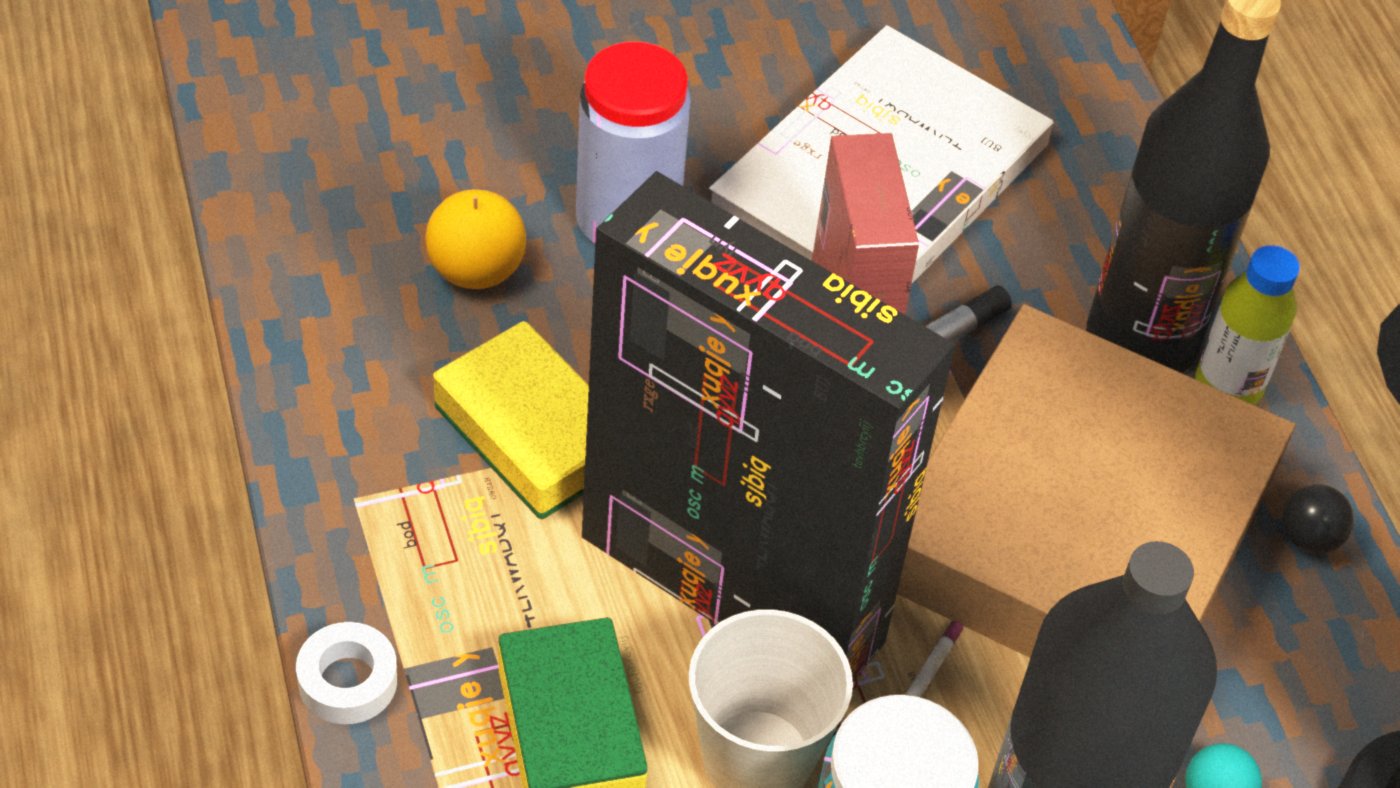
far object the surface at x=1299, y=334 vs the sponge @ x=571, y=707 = The surface at x=1299, y=334
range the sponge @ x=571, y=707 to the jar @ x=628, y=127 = 0.38 m
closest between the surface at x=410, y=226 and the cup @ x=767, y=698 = The cup @ x=767, y=698
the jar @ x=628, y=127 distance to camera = 1.53 m
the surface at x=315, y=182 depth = 1.65 m
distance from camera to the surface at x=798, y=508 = 1.31 m
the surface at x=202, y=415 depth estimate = 2.32 m
